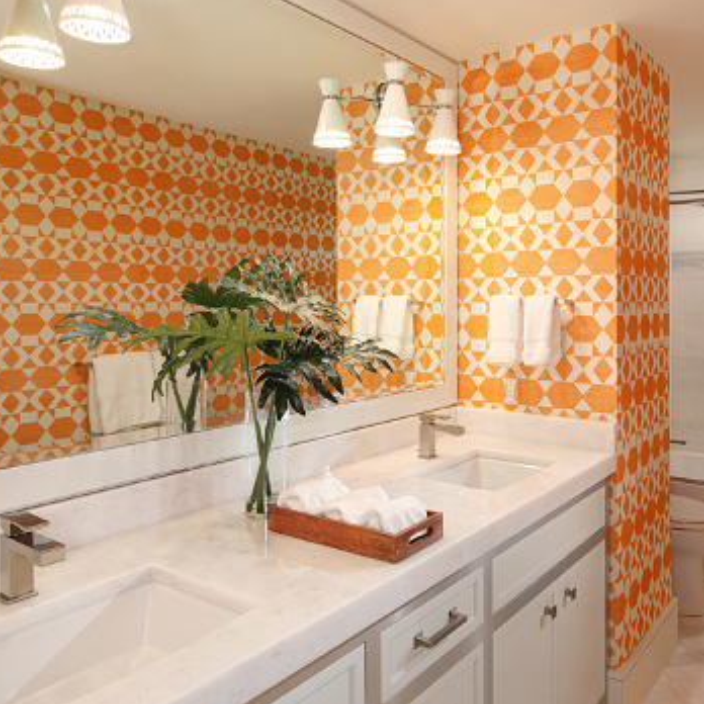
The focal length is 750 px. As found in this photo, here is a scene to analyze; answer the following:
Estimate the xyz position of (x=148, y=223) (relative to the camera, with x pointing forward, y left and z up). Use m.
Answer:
(1.80, 0.44, 0.28)

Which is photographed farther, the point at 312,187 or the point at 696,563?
the point at 696,563

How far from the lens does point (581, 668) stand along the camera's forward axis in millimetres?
2158

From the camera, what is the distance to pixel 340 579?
1.33 meters

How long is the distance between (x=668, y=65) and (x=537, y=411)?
1424 mm

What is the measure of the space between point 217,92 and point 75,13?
0.49m

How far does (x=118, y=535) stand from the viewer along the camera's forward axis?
5.45 ft

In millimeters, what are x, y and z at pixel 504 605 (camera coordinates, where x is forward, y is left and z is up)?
(1730, -372, -618)

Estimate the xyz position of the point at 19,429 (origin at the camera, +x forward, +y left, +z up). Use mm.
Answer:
(1553, 642, -161)

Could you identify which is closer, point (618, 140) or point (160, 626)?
point (160, 626)

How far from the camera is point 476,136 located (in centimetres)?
277

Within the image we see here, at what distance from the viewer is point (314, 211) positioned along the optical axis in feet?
7.44

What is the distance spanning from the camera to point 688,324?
4288mm

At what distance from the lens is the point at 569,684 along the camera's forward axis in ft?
6.79

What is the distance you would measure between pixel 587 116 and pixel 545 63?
0.26 metres

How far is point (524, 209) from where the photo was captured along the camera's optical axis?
2638 mm

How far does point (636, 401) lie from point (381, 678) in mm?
1661

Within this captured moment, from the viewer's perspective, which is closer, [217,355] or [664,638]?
[217,355]

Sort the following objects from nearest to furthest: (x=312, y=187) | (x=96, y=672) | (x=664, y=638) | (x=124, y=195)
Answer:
(x=96, y=672), (x=124, y=195), (x=312, y=187), (x=664, y=638)

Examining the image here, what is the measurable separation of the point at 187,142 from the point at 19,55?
0.41m

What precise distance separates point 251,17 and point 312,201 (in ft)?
1.58

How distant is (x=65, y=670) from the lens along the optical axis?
1.30 m

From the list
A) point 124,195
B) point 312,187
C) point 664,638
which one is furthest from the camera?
point 664,638
